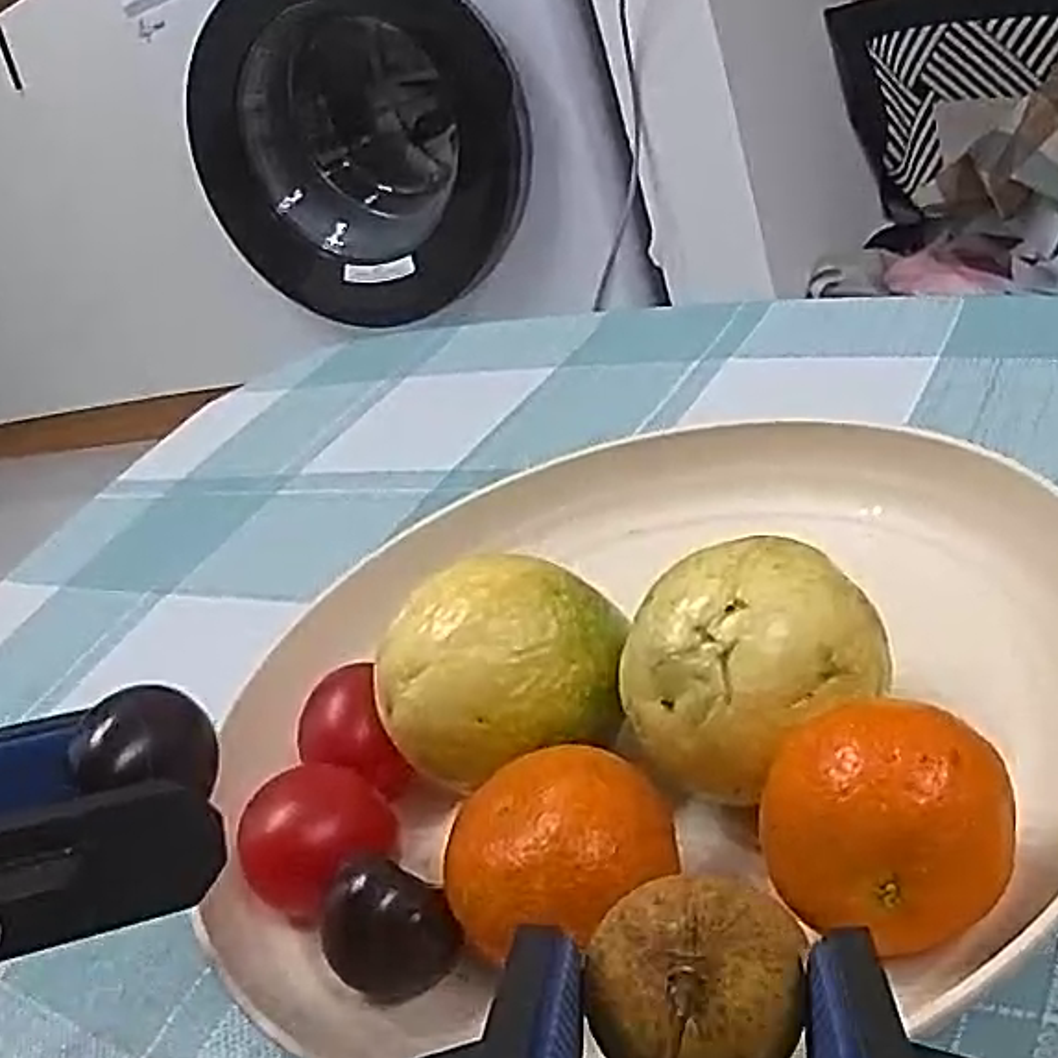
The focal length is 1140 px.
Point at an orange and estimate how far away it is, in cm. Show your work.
Pixel: (887, 809)
Edge pixels: (759, 827), (1014, 827)
Size in the image = 1014 - 759 = 255 px
Real size ≈ 3.9 cm
Depth = focal length · real size / size in the image = 1140 · 3.9 / 255 = 17.4 cm
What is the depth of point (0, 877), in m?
0.12
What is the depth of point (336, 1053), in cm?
17.1
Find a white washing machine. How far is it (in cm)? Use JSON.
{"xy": [383, 133], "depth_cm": 137.2}
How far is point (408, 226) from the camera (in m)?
1.24
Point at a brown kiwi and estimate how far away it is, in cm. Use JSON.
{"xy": [691, 966], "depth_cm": 11.4}
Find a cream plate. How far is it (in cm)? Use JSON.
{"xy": [1020, 617], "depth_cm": 23.4}
